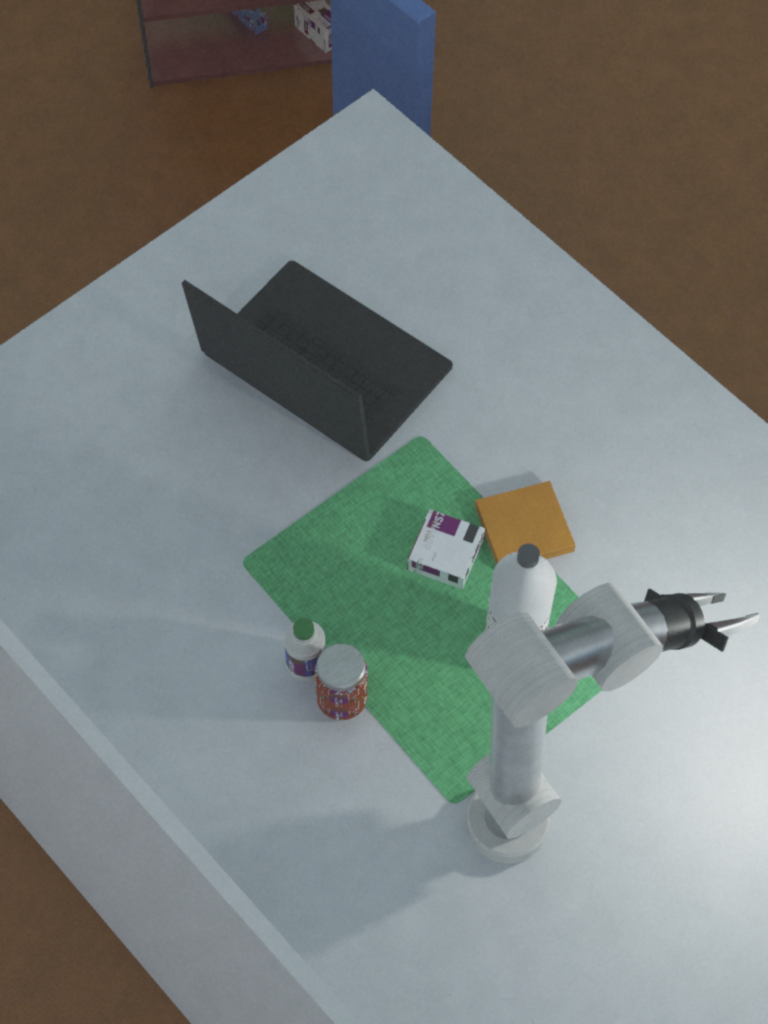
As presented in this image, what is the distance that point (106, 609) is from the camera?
273.0 centimetres

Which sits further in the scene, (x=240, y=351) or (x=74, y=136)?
(x=74, y=136)

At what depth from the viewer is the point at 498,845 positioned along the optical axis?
8.272 feet

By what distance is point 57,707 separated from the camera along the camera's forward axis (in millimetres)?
2106

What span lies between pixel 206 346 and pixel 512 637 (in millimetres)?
1056

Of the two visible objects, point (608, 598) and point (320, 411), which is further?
point (320, 411)

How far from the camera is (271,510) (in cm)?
281.3

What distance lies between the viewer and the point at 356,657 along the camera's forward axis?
100.87 inches

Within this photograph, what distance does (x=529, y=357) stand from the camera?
2.953 meters

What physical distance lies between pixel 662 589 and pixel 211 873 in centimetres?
100.2

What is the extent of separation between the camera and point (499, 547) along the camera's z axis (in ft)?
9.045

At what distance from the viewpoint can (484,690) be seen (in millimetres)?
2669

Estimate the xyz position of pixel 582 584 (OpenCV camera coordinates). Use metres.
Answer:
(0.301, 0.110, 2.756)

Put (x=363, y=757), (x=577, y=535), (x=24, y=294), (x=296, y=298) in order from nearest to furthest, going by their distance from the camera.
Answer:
(x=363, y=757) < (x=577, y=535) < (x=296, y=298) < (x=24, y=294)

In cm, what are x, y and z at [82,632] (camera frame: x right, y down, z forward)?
(-45.0, 18.0, 271.1)

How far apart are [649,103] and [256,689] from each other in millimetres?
2219

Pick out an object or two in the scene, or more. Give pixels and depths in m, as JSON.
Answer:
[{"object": "laptop", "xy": [330, 344], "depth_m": 2.947}]

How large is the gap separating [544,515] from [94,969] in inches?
49.51
